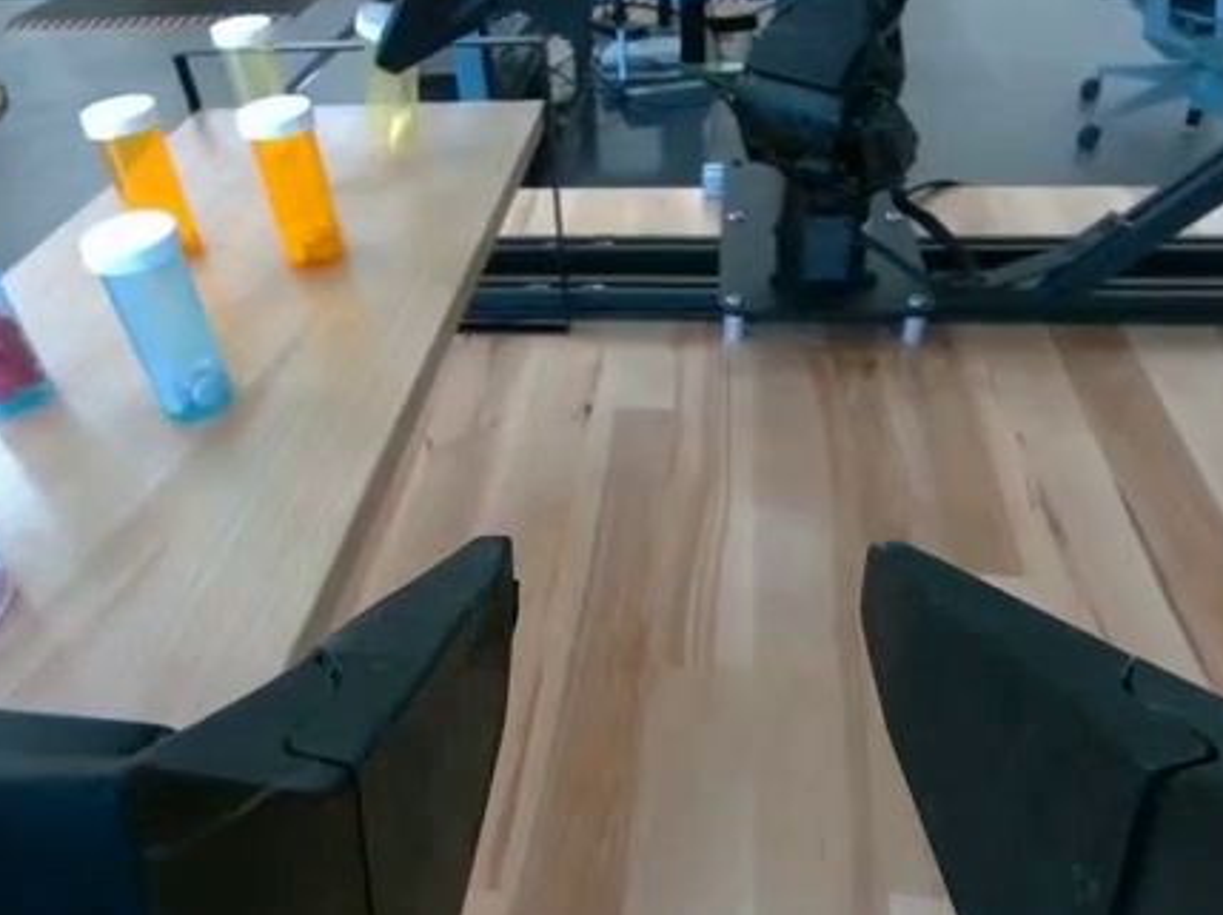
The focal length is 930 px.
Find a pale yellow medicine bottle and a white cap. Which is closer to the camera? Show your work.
Pale yellow medicine bottle: pixel (391, 112), depth ~ 48.1 cm
White cap: pixel (124, 115), depth ~ 34.1 cm
Depths: 34.1 < 48.1
Answer: white cap
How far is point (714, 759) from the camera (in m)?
0.350
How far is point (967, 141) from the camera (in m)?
2.612
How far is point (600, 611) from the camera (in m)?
0.408
